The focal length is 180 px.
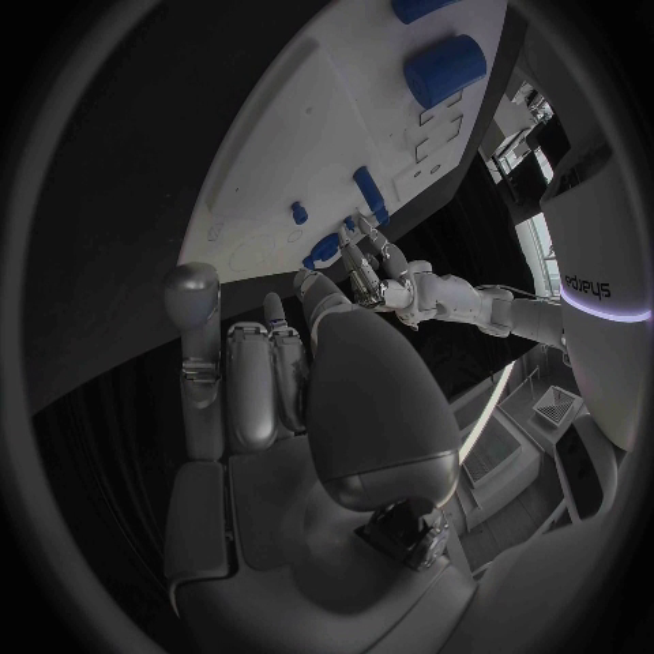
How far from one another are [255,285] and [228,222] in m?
0.179

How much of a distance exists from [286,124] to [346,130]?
0.165ft

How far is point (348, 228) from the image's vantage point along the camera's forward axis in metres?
0.303

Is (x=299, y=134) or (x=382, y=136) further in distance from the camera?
(x=382, y=136)

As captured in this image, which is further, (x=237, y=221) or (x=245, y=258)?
(x=245, y=258)

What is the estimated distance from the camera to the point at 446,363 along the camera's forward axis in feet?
4.028

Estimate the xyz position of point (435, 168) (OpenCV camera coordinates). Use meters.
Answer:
(0.199, -0.223, 0.243)

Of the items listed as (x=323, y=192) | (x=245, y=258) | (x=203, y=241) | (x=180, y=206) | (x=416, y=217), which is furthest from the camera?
(x=416, y=217)

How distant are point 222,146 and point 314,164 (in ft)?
0.229

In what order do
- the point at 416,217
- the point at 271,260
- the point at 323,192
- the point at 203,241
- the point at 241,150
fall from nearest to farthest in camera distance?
the point at 241,150 < the point at 203,241 < the point at 323,192 < the point at 271,260 < the point at 416,217

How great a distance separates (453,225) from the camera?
109.9cm

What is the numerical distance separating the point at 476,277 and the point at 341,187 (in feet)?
5.025

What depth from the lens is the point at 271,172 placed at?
109mm

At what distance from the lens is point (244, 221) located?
0.506ft

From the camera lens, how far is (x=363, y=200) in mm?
251

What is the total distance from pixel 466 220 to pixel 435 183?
3.760ft

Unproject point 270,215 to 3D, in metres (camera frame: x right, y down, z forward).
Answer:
(-0.047, -0.080, 0.152)

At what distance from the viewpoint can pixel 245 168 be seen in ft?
0.306

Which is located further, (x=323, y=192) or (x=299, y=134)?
(x=323, y=192)

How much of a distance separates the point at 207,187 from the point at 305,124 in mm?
74

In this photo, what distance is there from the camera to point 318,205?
0.597 ft

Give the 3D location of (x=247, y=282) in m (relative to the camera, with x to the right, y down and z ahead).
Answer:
(-0.125, -0.057, 0.288)

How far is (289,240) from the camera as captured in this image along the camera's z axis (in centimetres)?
24.3
